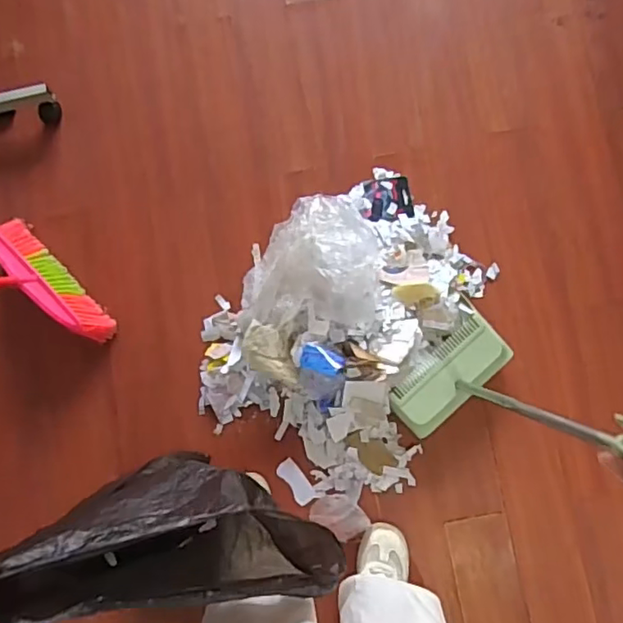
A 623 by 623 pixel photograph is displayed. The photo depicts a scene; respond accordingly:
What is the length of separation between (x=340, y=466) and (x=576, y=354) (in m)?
0.530

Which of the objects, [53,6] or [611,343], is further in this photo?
[53,6]

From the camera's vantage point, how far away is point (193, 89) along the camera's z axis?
130.5cm

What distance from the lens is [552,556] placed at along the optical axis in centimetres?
115.4

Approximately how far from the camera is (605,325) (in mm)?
1202

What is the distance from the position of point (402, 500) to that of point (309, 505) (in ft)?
0.619

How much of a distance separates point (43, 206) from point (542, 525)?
1232 millimetres

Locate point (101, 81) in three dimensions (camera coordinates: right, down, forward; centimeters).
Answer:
(-47.2, -51.7, 132.2)

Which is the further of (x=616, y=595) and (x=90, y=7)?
(x=90, y=7)

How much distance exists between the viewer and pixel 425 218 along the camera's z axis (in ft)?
4.061

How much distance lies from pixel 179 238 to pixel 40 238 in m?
0.296

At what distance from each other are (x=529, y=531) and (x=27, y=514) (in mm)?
1010

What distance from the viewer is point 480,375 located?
3.634 feet

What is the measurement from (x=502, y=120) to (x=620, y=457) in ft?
3.066

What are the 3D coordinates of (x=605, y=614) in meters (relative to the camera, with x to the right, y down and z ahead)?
(0.563, 0.580, 1.127)

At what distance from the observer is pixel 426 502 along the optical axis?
1186mm

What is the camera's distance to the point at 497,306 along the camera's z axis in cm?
121.9

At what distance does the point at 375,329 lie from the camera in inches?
44.82

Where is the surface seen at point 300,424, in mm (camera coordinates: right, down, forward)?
(-23, 231, 1207)

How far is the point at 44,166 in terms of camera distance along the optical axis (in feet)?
4.234

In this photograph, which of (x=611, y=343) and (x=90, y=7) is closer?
(x=611, y=343)
